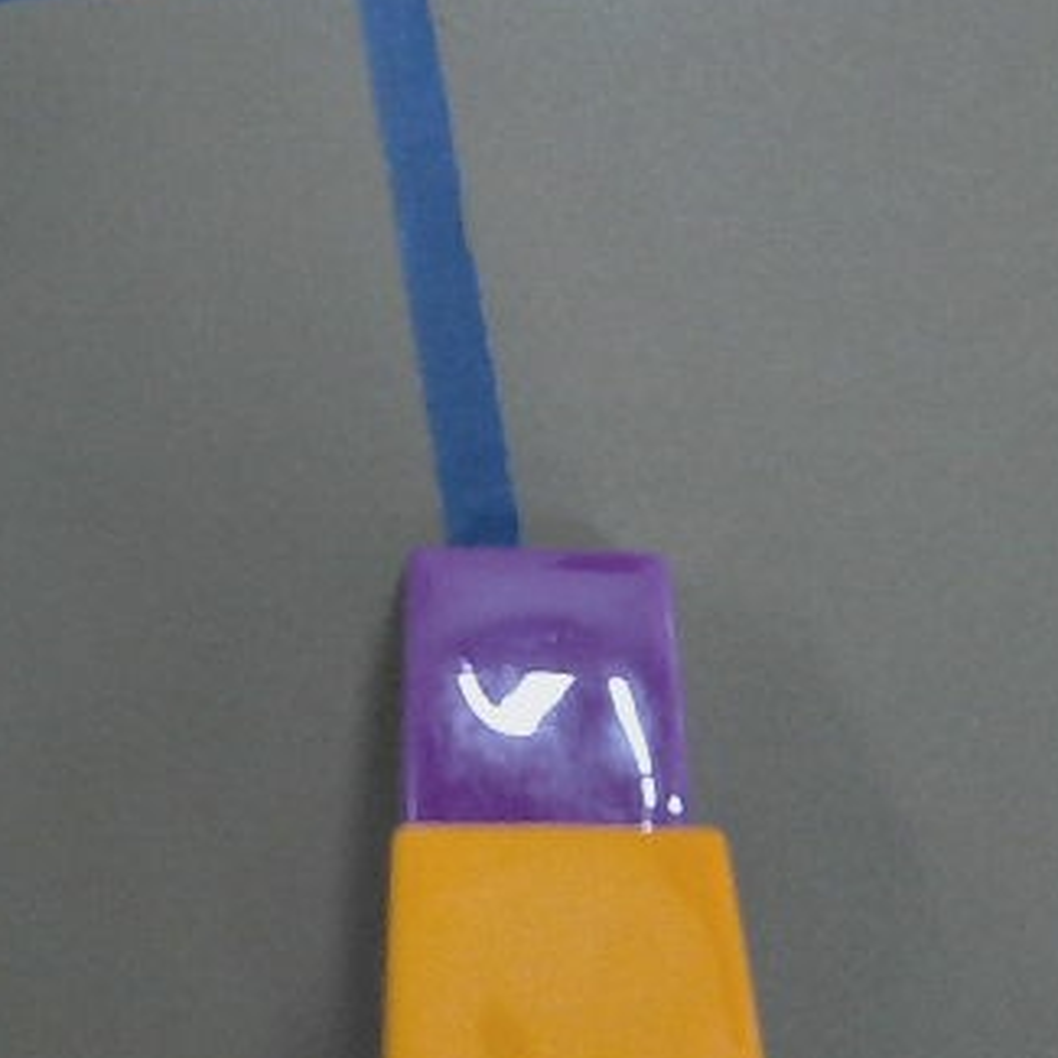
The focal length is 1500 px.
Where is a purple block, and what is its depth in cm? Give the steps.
Pixel: (545, 714)
Edge pixels: (405, 686), (678, 686)
Apparent span = 678 - 405 = 273 px
Physical span ≈ 3.2 cm
Distance from the camera = focal length × physical span / apparent span = 1500 × 3.2 / 273 = 17.6 cm
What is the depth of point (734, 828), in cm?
19.5
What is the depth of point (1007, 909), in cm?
19.4
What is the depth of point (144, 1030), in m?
0.188
